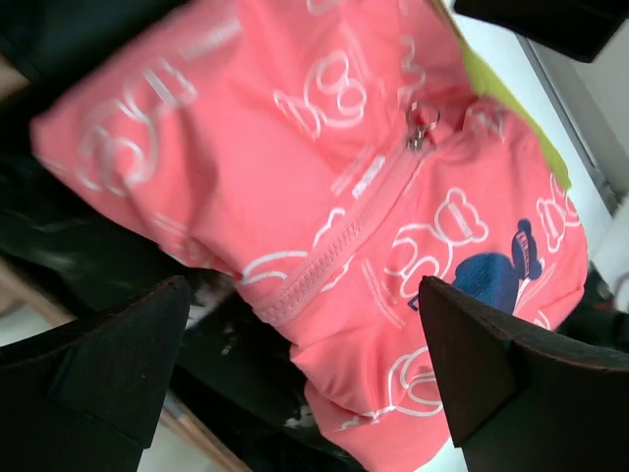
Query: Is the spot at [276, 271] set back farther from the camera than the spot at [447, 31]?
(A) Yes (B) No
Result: B
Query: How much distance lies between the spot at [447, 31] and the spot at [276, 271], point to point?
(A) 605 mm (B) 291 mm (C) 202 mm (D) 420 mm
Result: C
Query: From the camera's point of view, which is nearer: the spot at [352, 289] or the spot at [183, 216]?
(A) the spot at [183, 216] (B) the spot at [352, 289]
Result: A
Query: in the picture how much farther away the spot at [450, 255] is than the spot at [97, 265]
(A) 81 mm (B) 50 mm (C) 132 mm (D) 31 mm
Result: D
